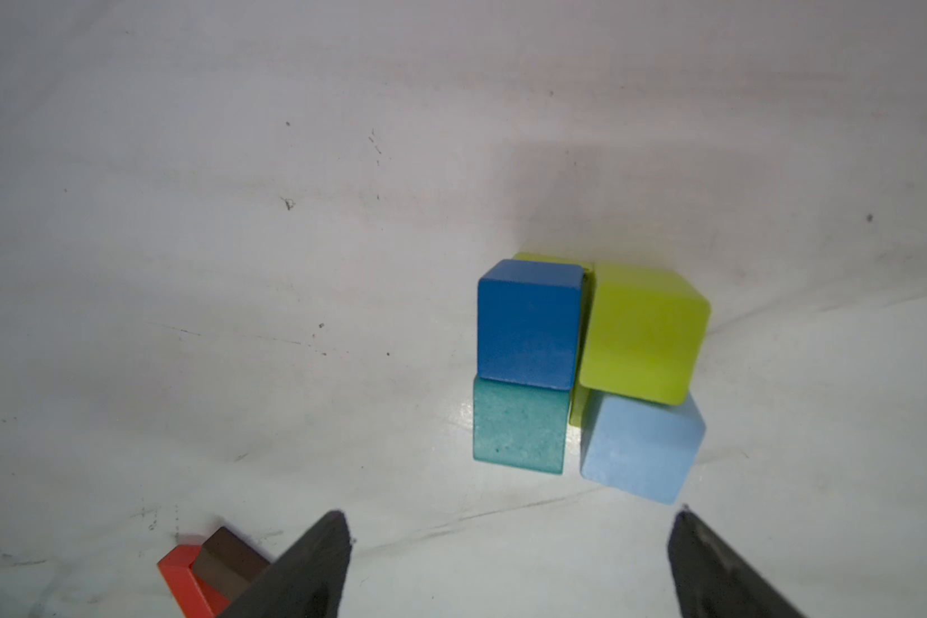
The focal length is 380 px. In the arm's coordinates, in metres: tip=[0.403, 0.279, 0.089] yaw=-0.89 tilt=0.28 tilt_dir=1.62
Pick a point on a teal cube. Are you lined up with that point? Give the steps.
Teal cube: at (518, 414)
Going straight down, the gripper lands at: (525, 454)
Gap right in the picture: about -0.003 m
Gap up in the picture: about 0.014 m
Picture right, in the arm's axes = (cos(yaw), sin(yaw)) = (cos(-0.89), sin(-0.89)) = (0.629, -0.777)
Picture up, in the arm's axes = (-sin(yaw), cos(yaw)) = (0.777, 0.629)
Move = gap right * picture right + gap up * picture up = -0.003 * (0.629, -0.777) + 0.014 * (0.777, 0.629) = (0.009, 0.011) m
New position = tip + move = (0.403, 0.279) + (0.009, 0.011) = (0.412, 0.290) m
Distance to move = sqrt(0.009^2 + 0.011^2) = 0.014 m
Lined up (within 0.02 m)? 0.014 < 0.02, so yes
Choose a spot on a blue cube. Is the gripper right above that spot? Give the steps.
Blue cube: at (529, 292)
Going straight down, the gripper lands at: (525, 454)
Gap right in the picture: about 0.000 m
Gap up in the picture: about 0.051 m
Picture right, in the arm's axes = (cos(yaw), sin(yaw)) = (cos(-0.89), sin(-0.89)) = (0.629, -0.777)
Picture up, in the arm's axes = (-sin(yaw), cos(yaw)) = (0.777, 0.629)
Move = gap right * picture right + gap up * picture up = 0.000 * (0.629, -0.777) + 0.051 * (0.777, 0.629) = (0.040, 0.032) m
New position = tip + move = (0.403, 0.279) + (0.040, 0.032) = (0.443, 0.311) m
Distance to move = sqrt(0.040^2 + 0.032^2) = 0.051 m
Lined up (within 0.02 m)? 0.051 >= 0.02, so no
